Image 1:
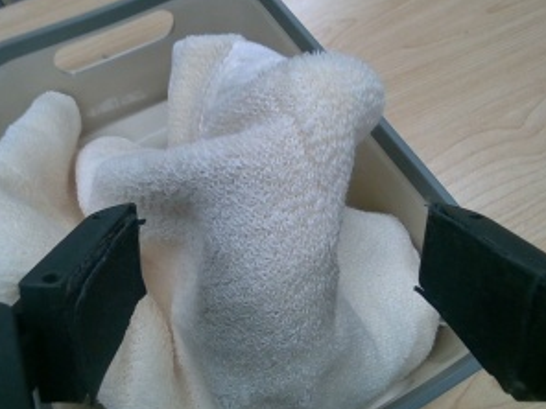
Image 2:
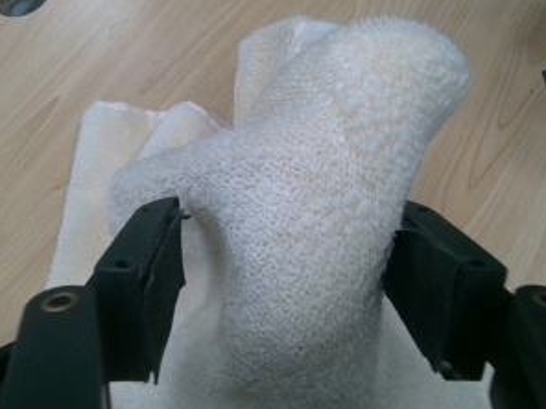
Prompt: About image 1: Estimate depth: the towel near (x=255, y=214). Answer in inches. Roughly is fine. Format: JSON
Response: {"answer_in": 4}

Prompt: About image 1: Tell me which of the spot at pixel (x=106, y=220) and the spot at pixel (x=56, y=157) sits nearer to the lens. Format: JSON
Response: {"answer": "spot at pixel (x=106, y=220)"}

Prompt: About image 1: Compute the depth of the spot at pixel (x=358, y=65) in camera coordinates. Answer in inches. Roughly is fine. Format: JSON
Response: {"answer_in": 5}

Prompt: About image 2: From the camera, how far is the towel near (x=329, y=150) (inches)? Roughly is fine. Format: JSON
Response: {"answer_in": 4}

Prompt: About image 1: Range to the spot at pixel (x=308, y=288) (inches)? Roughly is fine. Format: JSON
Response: {"answer_in": 4}

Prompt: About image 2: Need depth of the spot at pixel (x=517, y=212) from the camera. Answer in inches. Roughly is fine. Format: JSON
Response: {"answer_in": 10}

